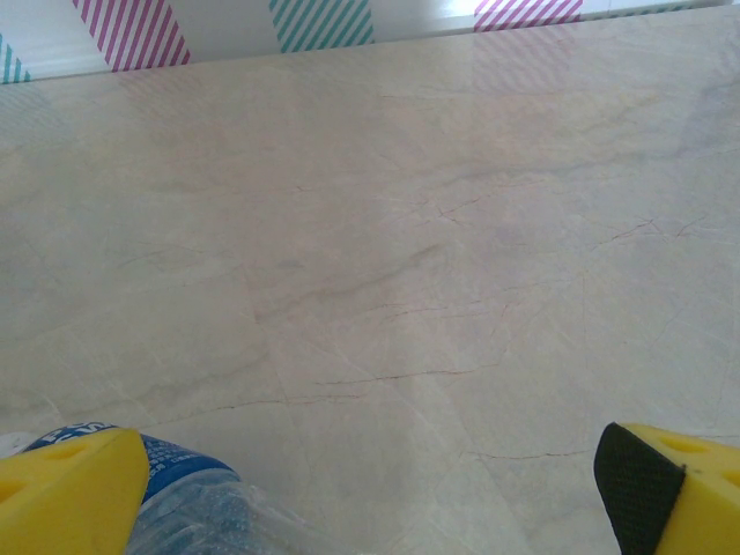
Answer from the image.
Question: Depth reading at the blue-labelled bottle near x=174, y=497? Roughly is fine.
Answer: 109 mm.

Question: What depth does the camera see the spot at x=390, y=269 at? Roughly is fine.
Answer: 220 mm.

Question: Answer this for the image: the spot at x=581, y=93 closer to the camera than the spot at x=295, y=23? Answer yes or no.
Answer: Yes.

Question: Say whether the spot at x=454, y=399 is located less than 400 mm from the camera that shot this. Answer yes or no.
Answer: Yes.

Question: Looking at this photo, what's the depth of the spot at x=219, y=392? Roughly is fine.
Answer: 189 mm.

